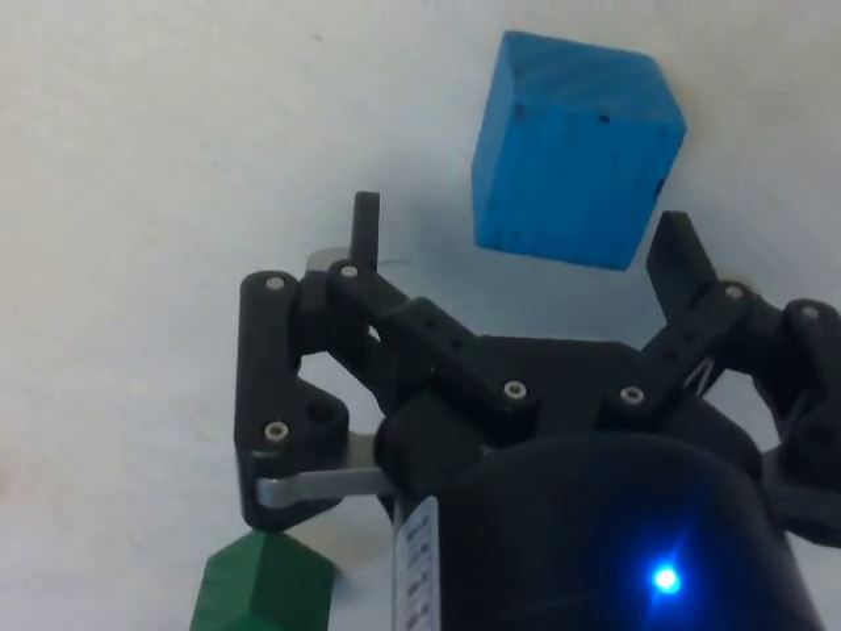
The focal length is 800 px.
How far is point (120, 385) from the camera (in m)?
0.35
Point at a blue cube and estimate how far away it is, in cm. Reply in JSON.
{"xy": [574, 147], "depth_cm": 22.0}
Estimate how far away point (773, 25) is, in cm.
24.9
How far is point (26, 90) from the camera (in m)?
0.27
